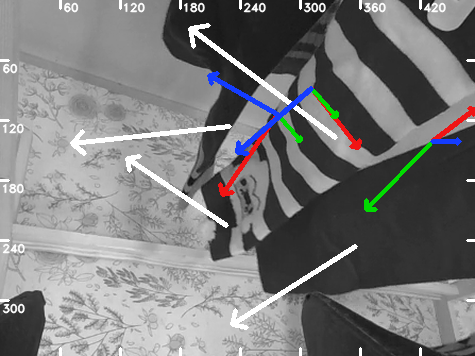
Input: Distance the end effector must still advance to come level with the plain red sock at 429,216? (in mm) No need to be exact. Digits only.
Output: 91
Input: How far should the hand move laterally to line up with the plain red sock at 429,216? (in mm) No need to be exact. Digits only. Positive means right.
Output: 140
